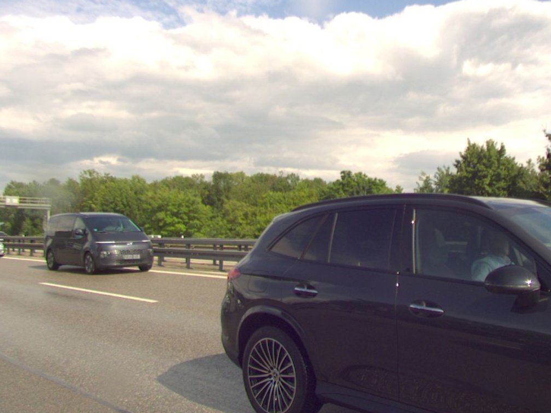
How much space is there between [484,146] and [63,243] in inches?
1163

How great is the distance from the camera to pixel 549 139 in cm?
3386

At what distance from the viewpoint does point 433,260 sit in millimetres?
4193

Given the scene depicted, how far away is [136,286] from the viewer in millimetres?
14324

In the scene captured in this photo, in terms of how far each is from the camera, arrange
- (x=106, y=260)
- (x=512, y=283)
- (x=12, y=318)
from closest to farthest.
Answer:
1. (x=512, y=283)
2. (x=12, y=318)
3. (x=106, y=260)

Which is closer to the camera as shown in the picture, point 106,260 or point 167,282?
point 167,282

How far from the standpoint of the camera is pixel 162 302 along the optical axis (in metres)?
10.9

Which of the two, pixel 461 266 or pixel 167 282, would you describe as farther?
pixel 167 282

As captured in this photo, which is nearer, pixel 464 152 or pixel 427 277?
pixel 427 277

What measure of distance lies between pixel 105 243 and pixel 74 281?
2.14m

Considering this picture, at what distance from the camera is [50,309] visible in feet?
34.1

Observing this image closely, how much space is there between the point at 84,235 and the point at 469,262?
1609 cm

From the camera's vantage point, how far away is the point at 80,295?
12562 mm

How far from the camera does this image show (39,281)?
53.9 feet

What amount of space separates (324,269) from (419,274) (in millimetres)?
756

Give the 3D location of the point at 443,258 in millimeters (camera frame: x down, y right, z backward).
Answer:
(410, 1361, -4287)

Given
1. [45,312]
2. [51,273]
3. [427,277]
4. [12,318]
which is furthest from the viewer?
[51,273]

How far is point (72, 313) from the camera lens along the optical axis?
9.97 m

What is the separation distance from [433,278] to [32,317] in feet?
25.2

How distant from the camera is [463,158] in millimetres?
38780

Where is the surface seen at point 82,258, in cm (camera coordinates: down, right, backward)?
(161, -599, -1837)

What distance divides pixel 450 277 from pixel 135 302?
8419mm

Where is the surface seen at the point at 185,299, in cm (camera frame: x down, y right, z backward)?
(183, -177, -1143)
